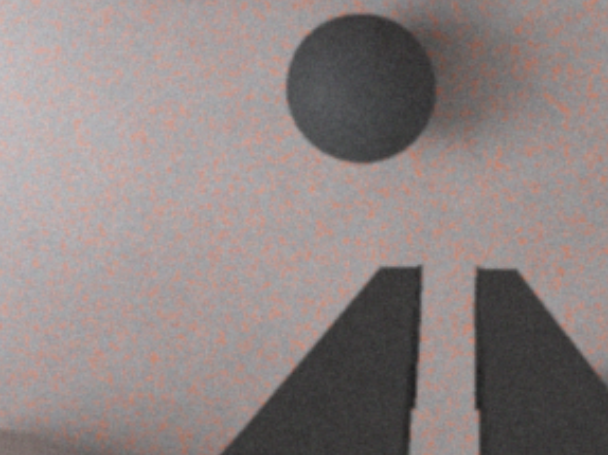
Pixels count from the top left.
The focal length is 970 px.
The ball at 361,87 appears at a camera distance of 21.6cm.
The range from the camera to the spot at 39,371 is 29.3cm.
Relative to the camera, the spot at 51,216 sits at a depth of 28.1cm.
The estimated distance from the spot at 51,216 to the ball at 361,87 is 10.7cm.
In the real scene, the spot at 431,335 and the spot at 43,37 are separated by 13.0cm, point to point.
The distance between the lens and the spot at 32,147 is 27.8cm.
The photo places the spot at 153,339 at a depth of 28.3cm.
